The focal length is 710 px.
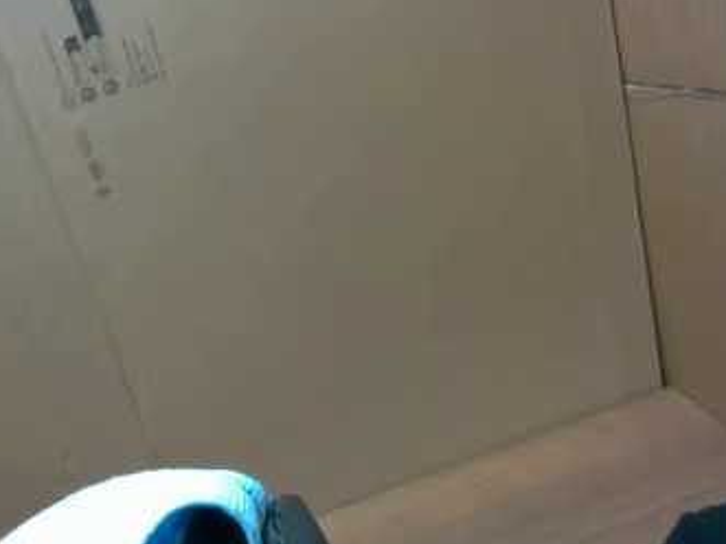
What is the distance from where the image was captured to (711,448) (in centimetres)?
89.8

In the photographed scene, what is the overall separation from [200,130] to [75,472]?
43.5cm

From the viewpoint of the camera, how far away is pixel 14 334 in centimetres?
73.2

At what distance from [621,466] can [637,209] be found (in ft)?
1.013

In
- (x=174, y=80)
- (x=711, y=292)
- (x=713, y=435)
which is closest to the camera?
(x=174, y=80)

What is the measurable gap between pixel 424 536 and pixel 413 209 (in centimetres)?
39.0

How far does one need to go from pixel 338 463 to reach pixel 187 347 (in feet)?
0.842

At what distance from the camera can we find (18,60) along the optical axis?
655 millimetres

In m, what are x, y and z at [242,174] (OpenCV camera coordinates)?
(-0.132, -0.106, 0.760)

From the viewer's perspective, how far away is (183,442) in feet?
2.765

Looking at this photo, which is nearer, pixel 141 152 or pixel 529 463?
pixel 141 152

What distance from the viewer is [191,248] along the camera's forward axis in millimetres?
770

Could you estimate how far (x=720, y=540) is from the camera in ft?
2.534

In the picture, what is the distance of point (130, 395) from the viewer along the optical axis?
803 mm

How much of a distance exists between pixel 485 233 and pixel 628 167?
18.6cm

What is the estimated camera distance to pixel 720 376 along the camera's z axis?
0.892 meters

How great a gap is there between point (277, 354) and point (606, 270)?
1.369 ft

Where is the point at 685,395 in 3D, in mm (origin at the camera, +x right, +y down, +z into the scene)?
(407, 159, 980)

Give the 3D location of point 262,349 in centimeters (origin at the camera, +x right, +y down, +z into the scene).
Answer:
(-12.1, 9.2, 83.3)

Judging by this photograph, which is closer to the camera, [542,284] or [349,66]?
[349,66]

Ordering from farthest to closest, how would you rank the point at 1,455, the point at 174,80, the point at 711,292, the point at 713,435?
1. the point at 713,435
2. the point at 711,292
3. the point at 1,455
4. the point at 174,80

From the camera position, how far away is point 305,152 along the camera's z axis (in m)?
0.774

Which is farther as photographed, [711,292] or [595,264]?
[595,264]
